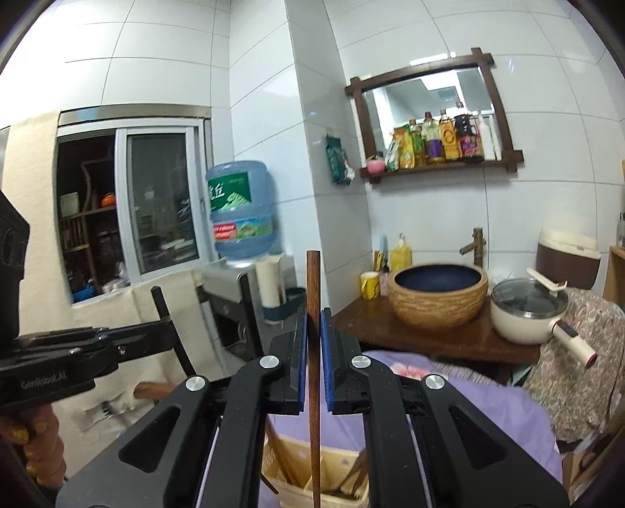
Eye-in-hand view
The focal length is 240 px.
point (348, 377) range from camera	3.1 inches
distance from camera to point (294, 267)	40.6 inches
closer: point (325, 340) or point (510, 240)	point (325, 340)
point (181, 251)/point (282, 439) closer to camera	point (282, 439)
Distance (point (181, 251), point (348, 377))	45.1 inches
